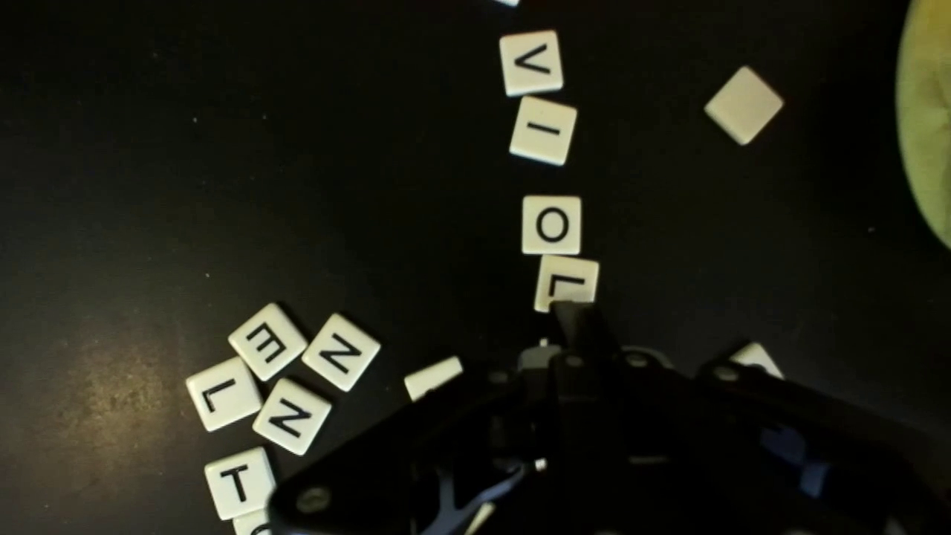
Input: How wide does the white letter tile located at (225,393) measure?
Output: 0.8 inches
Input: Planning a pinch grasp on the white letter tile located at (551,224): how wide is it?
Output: 0.7 inches
